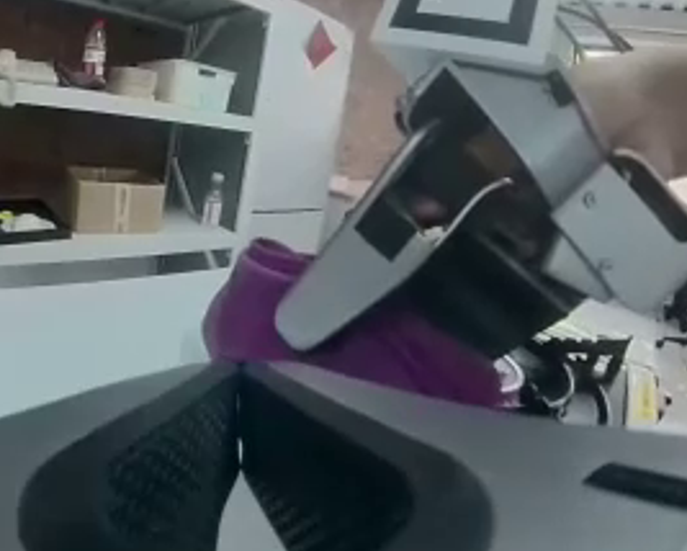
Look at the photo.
From where this photo was taken, how far away is the cloth at [356, 336]?
17.1 cm.
Depth estimate for the surface at [135, 253], please.
105.9 cm.
what's the real distance the surface at [135, 253] to the cloth at [356, 336]
108.6 cm.
Between the surface at [382, 377] and the surface at [346, 57], which is further from where the shot was taken?
The surface at [346, 57].
